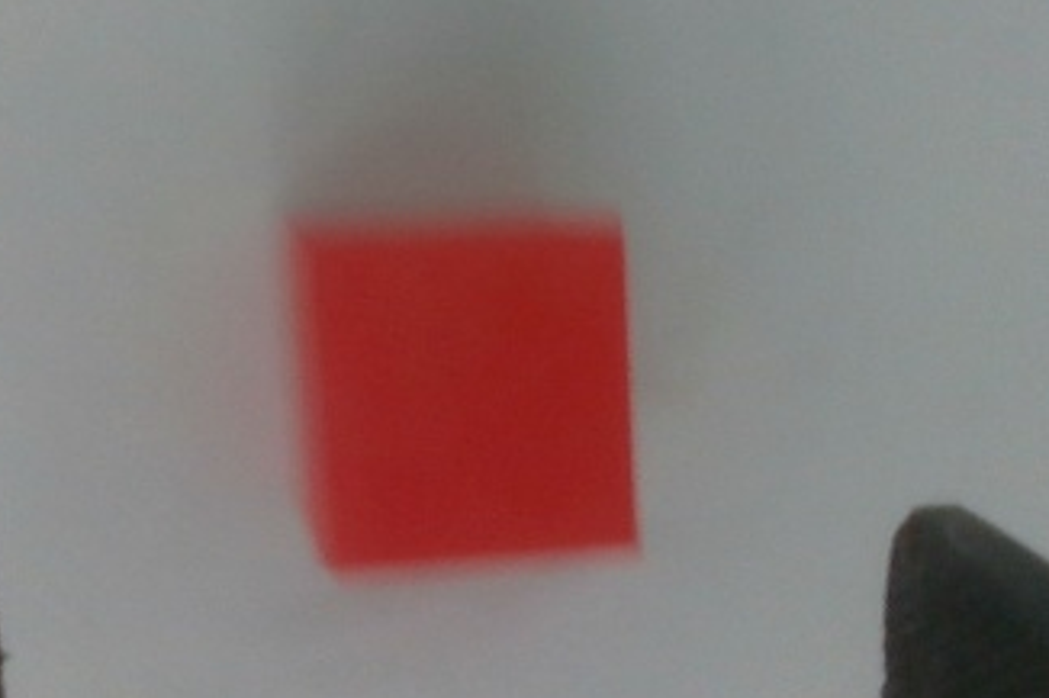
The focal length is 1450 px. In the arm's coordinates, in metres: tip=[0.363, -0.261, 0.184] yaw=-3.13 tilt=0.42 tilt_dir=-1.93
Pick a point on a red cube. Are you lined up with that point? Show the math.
Red cube: at (461, 313)
Going straight down, the gripper lands at: (352, 476)
Offset right in the picture: about 0.016 m
Offset up in the picture: about 0.023 m
Picture right, in the arm's axes = (cos(yaw), sin(yaw)) = (cos(-3.13), sin(-3.13)) = (-1.000, -0.012)
Picture up, in the arm's axes = (-sin(yaw), cos(yaw)) = (0.012, -1.000)
Move = offset right * picture right + offset up * picture up = 0.016 * (-1.000, -0.012) + 0.023 * (0.012, -1.000) = (-0.016, -0.023) m
New position = tip + move = (0.363, -0.261) + (-0.016, -0.023) = (0.347, -0.284) m
Distance to move = sqrt((-0.016)^2 + (-0.023)^2) = 0.028 m
Lined up (within 0.02 m)? 0.028 >= 0.02, so no
